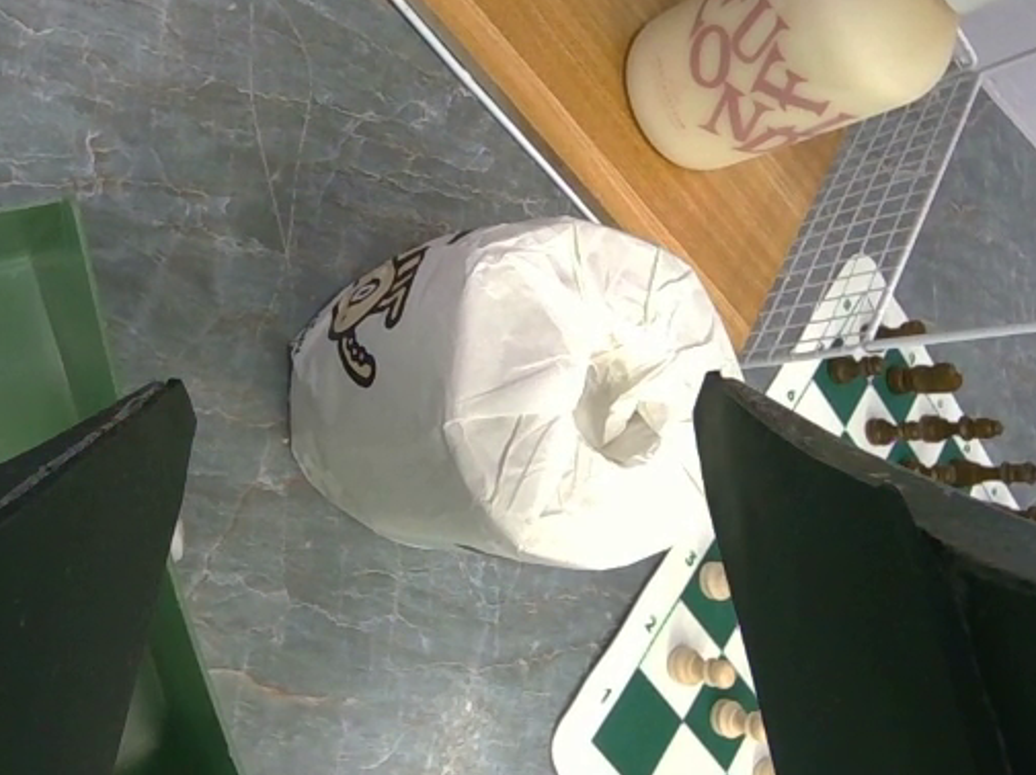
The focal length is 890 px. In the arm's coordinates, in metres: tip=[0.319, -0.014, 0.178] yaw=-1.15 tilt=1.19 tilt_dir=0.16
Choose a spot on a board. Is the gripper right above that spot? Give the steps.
Board: pixel (634, 735)
Where the gripper would land: (168, 448)
Offset right in the image: about 0.201 m
Offset up in the image: about -0.113 m
Image right, in the arm's axes = (cos(yaw), sin(yaw)) = (cos(-1.15), sin(-1.15)) = (0.408, -0.913)
Image up, in the arm's axes = (-sin(yaw), cos(yaw)) = (0.913, 0.408)
Move = offset right * image right + offset up * image up = 0.201 * (0.408, -0.913) + (-0.113) * (0.913, 0.408) = (-0.021, -0.230) m
Goal = tip + move = (0.319, -0.014) + (-0.021, -0.230) = (0.298, -0.244) m
Distance to move = sqrt((-0.021)^2 + (-0.230)^2) = 0.231 m
Lined up (within 0.02 m)? 0.231 >= 0.02, so no
